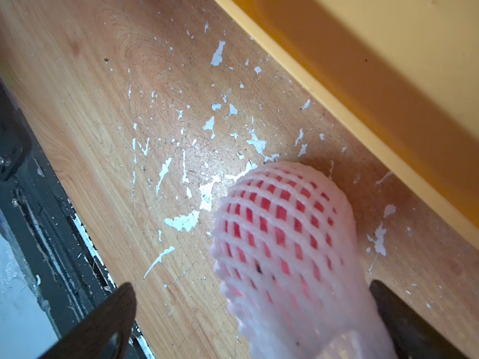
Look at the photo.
Q1. what sideways move puts the gripper in line with the yellow tray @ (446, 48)? Report lengths in m. Answer in a sentence.
A1. The horizontal offset in the image from the tool tip to the yellow tray is 0.113 metres right.

Q2. What vertical offset, in the gripper frame, lies between the yellow tray and the gripper's approach axis? Report lengths in m. Answer in a sentence.
A2. Viewed through the wrist-mounted camera, the yellow tray is displaced vertically from the gripper's boresight by 0.079 metres up.

Q3. What is the depth value of the yellow tray? Report lengths in m. Answer in a sentence.
A3. The camera sees the yellow tray at a depth of 0.141 metres.

